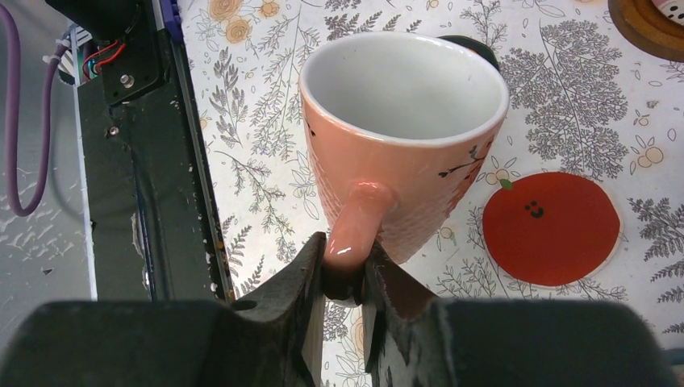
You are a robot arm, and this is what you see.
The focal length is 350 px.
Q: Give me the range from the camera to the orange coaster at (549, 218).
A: 24 cm
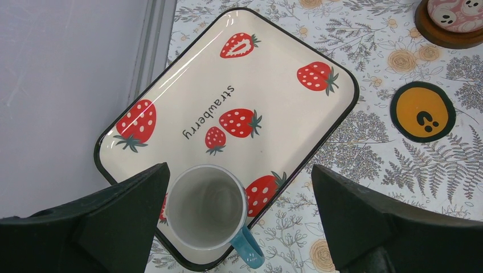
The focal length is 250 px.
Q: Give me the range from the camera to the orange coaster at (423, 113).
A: 34 cm
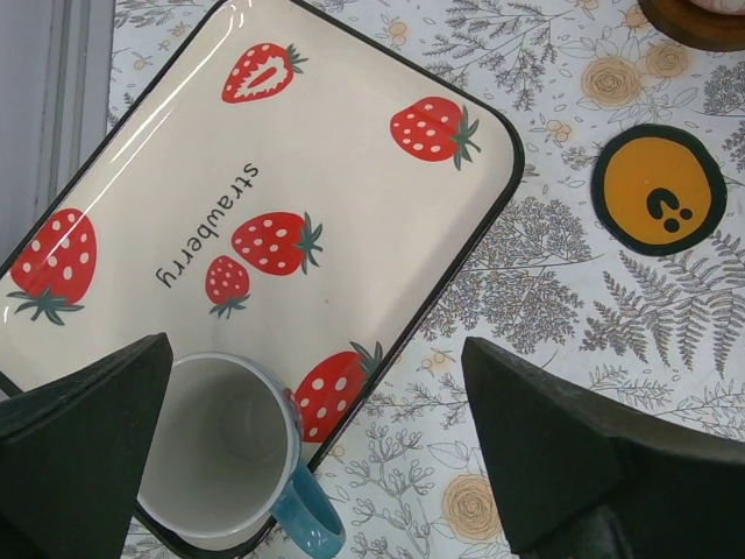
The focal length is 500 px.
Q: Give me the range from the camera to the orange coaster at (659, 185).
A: 33 cm
